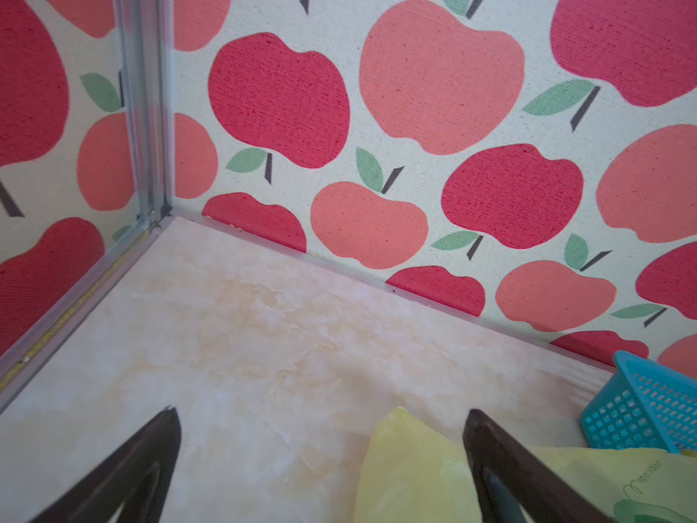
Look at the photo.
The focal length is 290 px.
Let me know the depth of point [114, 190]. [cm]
35.6 centimeters
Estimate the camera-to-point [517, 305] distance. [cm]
54.2 centimeters
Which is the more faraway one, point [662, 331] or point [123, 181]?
point [662, 331]
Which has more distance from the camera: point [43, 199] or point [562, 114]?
point [562, 114]
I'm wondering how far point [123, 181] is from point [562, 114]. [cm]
55.5 centimeters
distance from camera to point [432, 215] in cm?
44.8 centimeters
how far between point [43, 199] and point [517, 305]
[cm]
66.7 centimeters
